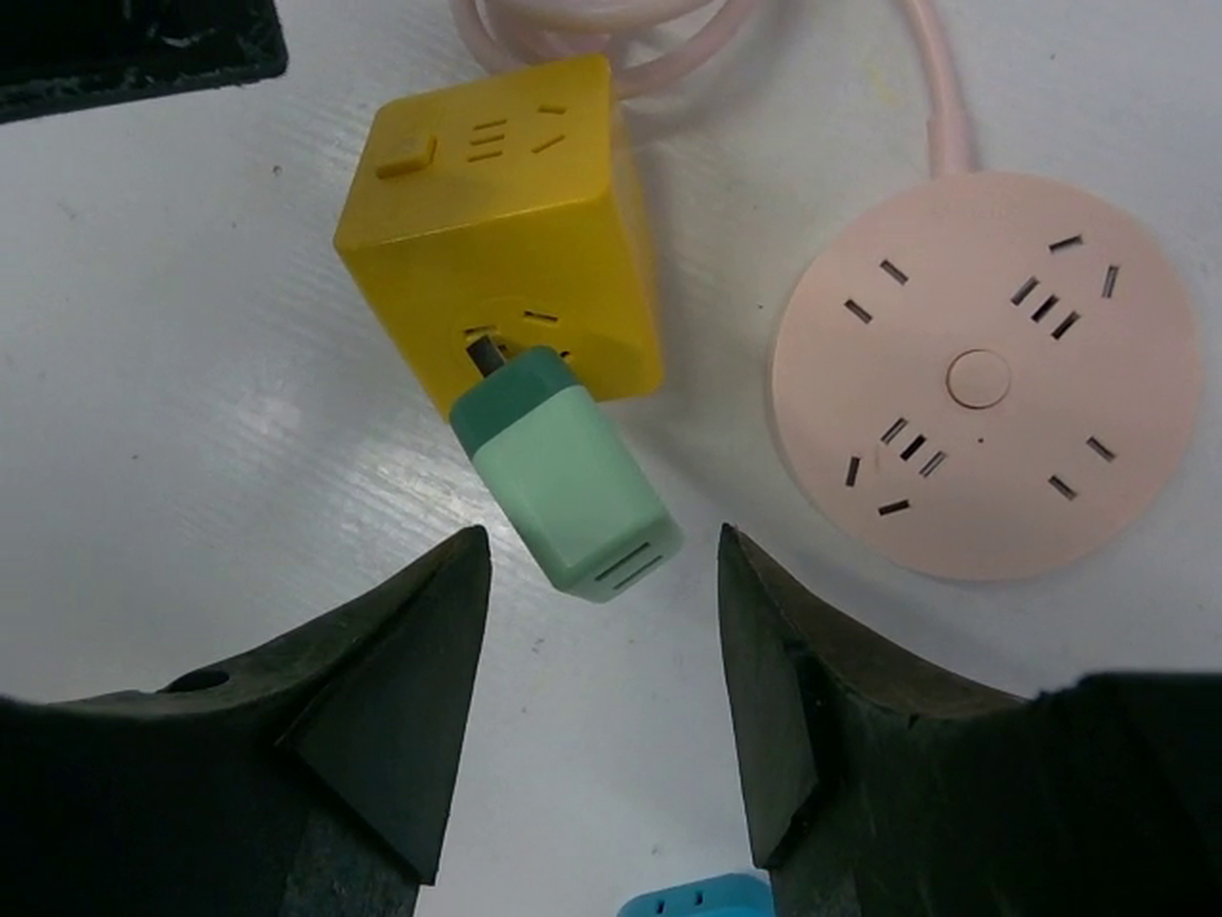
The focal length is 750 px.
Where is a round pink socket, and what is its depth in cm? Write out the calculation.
Pixel: (986, 363)
Edge pixels: (840, 524), (1138, 226)
Apparent size = sqrt((1138 - 840)^2 + (524 - 226)^2) = 421 px
Real size: about 9.9 cm
Depth = focal length * real size / apparent size = 750 * 9.9 / 421 = 17.6 cm
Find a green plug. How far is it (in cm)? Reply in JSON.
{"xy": [558, 467], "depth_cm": 14.0}
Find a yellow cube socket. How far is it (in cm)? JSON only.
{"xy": [493, 218], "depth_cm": 14.5}
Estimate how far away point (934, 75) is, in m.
0.20
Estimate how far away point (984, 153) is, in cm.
20.5
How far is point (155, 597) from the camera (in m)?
0.25
